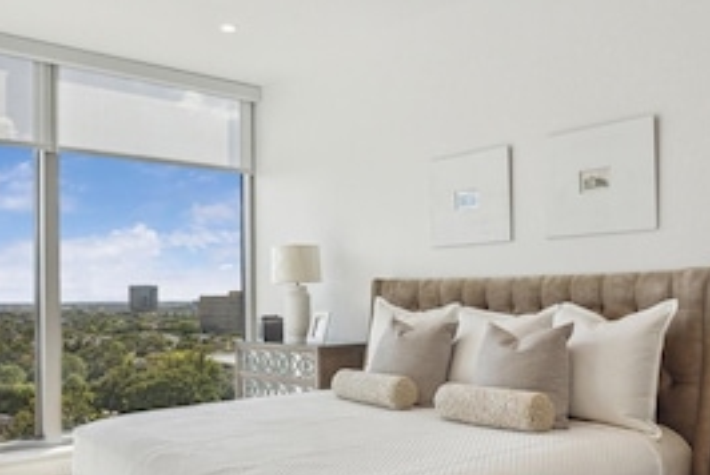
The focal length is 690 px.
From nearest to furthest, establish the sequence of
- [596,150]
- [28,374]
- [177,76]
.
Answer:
[596,150] → [28,374] → [177,76]

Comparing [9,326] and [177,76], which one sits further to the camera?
[177,76]

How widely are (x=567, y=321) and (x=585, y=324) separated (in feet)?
0.43

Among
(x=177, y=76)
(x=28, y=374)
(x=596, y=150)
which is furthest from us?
(x=177, y=76)

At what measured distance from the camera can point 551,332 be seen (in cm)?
286

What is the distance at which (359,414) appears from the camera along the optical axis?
9.51 ft

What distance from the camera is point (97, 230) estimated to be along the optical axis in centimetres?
474

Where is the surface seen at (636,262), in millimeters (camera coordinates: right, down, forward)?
(1301, 155, 3471)

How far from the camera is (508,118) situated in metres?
4.07

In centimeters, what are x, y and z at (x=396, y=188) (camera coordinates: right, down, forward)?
(24, -28, 467)

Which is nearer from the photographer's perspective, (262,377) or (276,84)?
(262,377)

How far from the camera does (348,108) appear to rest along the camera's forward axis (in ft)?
16.6

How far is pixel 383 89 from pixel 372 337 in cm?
176

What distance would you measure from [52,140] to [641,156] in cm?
350

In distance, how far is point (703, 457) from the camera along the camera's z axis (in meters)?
2.82

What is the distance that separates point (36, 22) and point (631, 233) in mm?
3565

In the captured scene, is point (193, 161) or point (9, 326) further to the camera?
point (193, 161)

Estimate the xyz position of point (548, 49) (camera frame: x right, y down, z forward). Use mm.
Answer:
(963, -924, 3929)

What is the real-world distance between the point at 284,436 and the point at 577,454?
1.00 m

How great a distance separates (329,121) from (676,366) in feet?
9.74

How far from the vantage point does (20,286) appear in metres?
4.35

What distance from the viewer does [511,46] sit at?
4.10 metres

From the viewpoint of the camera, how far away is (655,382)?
287 centimetres
